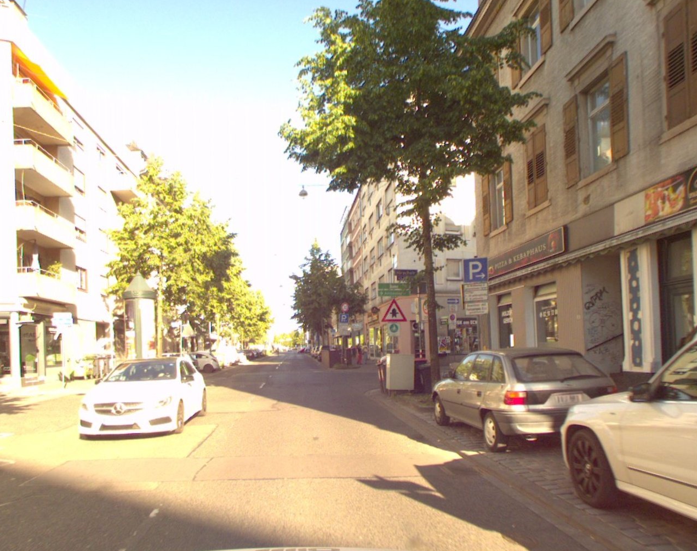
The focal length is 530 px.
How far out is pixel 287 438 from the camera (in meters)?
8.59

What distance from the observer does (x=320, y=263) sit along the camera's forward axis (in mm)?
64853

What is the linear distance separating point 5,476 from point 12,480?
1.05 feet

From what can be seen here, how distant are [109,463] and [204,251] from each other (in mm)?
21181

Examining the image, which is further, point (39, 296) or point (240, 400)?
point (39, 296)

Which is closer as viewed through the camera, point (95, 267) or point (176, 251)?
point (176, 251)

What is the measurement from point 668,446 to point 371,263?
43530 mm

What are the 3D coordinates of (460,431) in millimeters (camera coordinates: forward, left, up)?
(9121, -1857, -2655)

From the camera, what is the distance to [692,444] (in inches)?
146

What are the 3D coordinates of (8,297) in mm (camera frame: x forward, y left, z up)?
(22163, 15208, -919)

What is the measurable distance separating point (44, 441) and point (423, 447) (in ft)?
21.7

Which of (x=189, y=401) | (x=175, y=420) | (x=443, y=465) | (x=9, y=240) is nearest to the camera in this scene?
(x=443, y=465)

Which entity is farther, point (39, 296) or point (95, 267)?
point (95, 267)

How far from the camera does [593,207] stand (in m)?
13.1

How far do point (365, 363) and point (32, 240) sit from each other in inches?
960

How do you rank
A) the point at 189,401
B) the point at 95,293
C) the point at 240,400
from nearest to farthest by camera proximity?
the point at 189,401, the point at 240,400, the point at 95,293

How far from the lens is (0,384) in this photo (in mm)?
21462

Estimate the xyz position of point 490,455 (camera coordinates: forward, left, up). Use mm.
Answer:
(7122, -1860, -2390)

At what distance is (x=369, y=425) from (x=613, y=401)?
20.0 feet

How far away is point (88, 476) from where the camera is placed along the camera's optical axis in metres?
6.02

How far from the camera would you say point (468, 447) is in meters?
7.89

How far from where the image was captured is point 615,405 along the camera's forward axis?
466 cm

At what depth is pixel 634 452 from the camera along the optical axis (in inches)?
169
